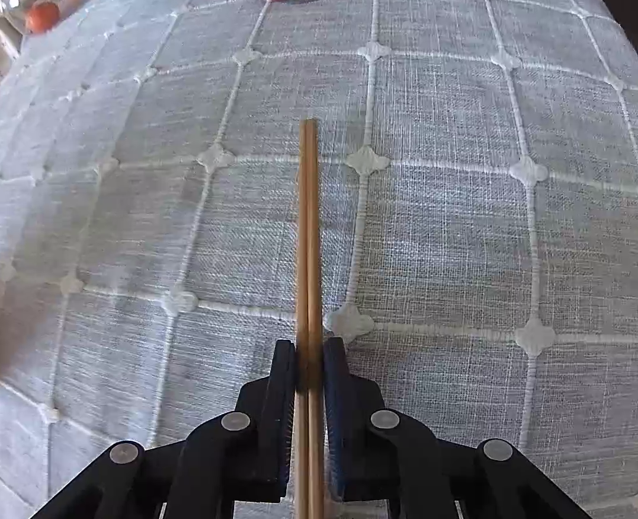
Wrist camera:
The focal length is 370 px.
**Give me the range from the camera to the point at (236,24). In cm, please.**
20 centimeters.

**Work out how far the point at (480,478) is from the camera's viewpoint. In cm, please.**
6 centimeters.

**Depth estimate for the point at (238,237), please. In cm, please.**
15 centimeters.

